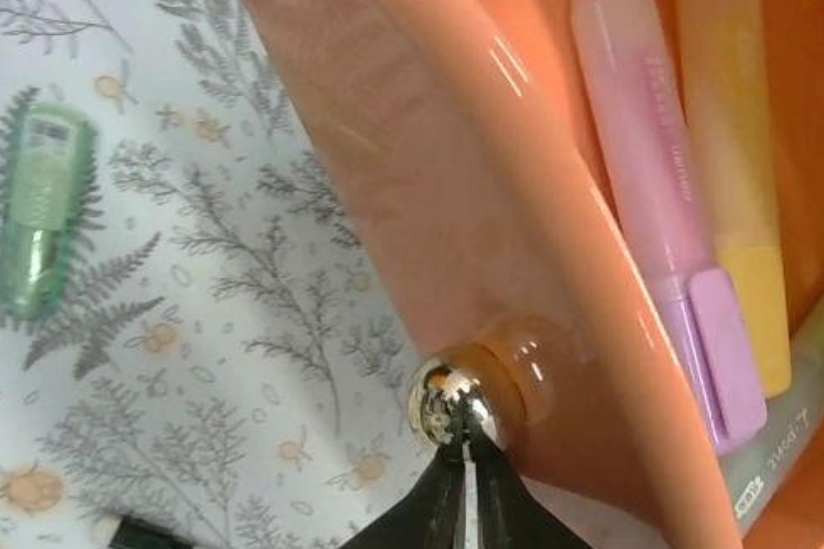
If the image were mistakenly rotated 180 degrees, which side of centre would the pink highlighter near (628, 63) land on, right or left?
Answer:
left
If the yellow highlighter near (720, 21) were slid straight up to the top edge of the photo, would it still be in the left half?
Answer:
no
